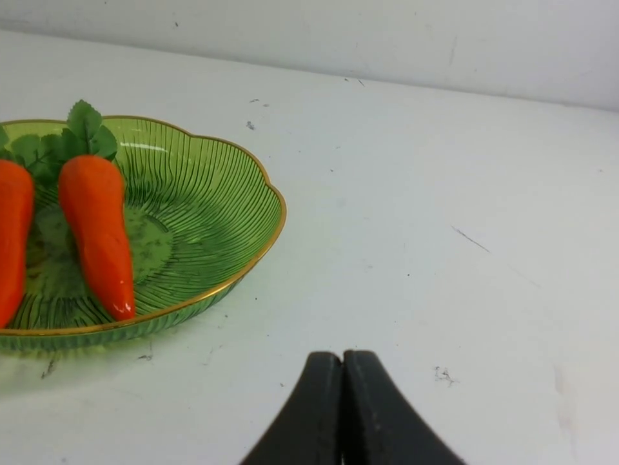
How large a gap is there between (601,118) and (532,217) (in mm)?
308

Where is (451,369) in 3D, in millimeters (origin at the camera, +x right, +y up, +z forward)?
(82, -79, 333)

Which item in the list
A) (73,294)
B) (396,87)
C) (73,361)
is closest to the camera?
(73,361)

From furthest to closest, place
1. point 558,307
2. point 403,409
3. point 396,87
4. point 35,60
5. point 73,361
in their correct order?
1. point 396,87
2. point 35,60
3. point 558,307
4. point 73,361
5. point 403,409

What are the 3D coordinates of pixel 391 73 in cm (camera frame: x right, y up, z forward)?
(10.2, 19.8, 73.5)

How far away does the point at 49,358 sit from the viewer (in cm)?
30.8

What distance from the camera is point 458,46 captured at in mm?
708

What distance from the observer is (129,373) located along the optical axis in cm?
30.6

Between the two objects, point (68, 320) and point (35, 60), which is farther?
point (35, 60)

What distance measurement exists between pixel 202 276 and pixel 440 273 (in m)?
0.164

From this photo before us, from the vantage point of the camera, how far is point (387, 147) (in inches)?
22.79

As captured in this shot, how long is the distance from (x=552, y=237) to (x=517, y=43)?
1.084 feet

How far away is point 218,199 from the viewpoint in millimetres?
431

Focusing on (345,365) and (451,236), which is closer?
(345,365)

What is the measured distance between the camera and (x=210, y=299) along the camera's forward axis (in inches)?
12.32

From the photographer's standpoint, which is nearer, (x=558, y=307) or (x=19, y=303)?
(x=19, y=303)

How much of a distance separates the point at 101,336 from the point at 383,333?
161mm

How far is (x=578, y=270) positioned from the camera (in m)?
0.432

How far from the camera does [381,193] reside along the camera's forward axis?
49.8 centimetres

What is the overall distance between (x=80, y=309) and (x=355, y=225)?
0.681 feet

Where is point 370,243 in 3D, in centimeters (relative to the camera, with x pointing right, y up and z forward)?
(4.5, -0.8, 43.3)

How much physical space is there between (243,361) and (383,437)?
248 millimetres

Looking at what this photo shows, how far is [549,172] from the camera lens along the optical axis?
0.571 meters
